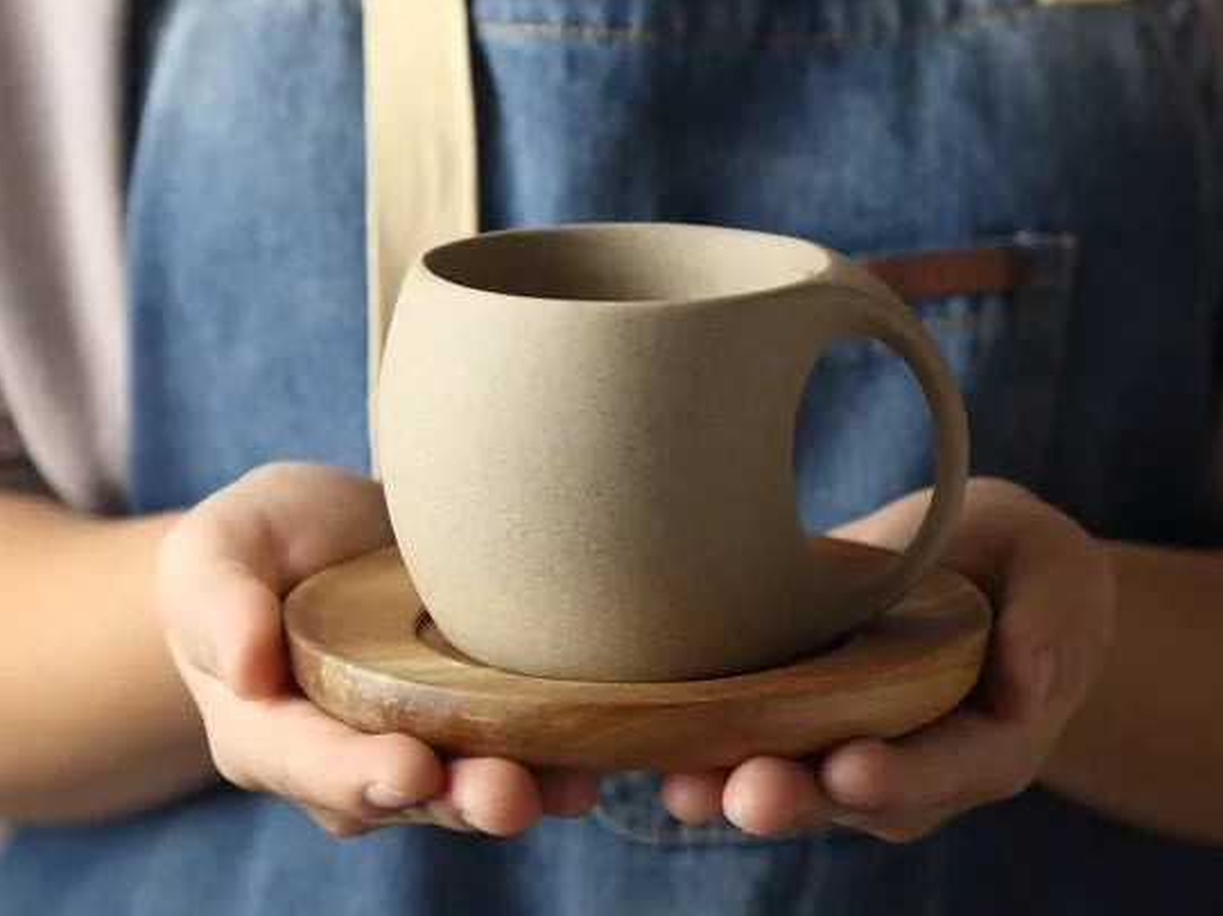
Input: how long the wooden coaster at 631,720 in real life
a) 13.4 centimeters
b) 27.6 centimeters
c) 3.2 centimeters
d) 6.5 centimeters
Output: a) 13.4 centimeters
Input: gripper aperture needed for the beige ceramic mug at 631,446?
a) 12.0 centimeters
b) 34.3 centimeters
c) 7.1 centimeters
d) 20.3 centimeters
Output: a) 12.0 centimeters
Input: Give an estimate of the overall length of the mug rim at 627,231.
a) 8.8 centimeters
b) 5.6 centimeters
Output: a) 8.8 centimeters
